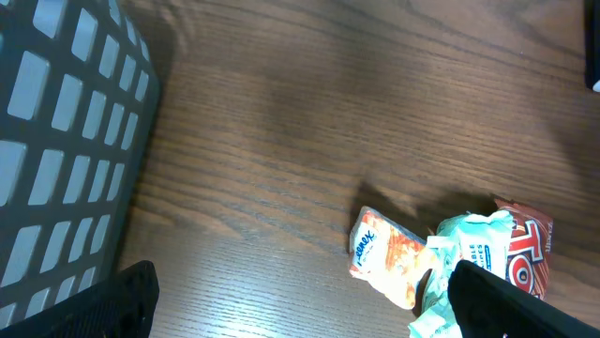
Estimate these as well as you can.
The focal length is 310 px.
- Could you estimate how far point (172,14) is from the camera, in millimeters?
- 274 millimeters
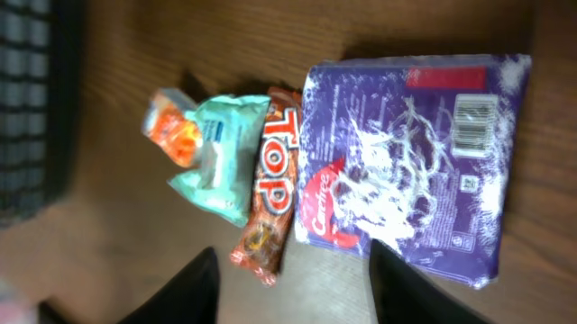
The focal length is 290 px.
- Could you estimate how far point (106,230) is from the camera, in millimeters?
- 411 millimeters
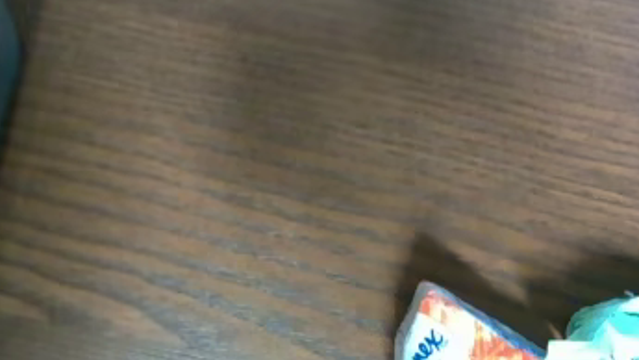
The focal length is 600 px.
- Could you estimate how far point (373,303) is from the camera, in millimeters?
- 257 millimeters
